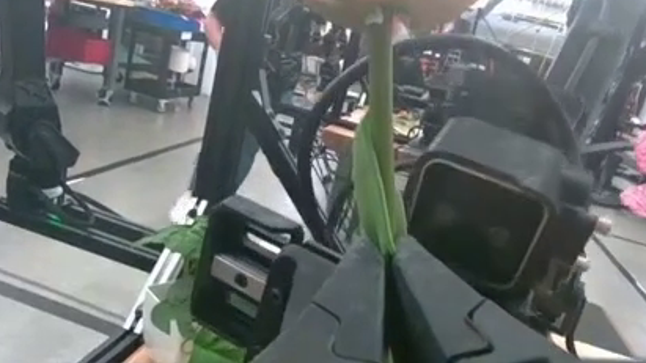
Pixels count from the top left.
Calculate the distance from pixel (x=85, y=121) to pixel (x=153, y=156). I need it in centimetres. 80.7cm.
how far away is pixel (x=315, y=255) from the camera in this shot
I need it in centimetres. 17.6cm.
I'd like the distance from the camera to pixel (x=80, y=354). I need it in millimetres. 1569mm.
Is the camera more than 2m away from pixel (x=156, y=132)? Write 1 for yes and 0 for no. 1
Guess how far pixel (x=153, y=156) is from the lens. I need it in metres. 3.664m.
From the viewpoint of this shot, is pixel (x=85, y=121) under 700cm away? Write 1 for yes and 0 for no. 1
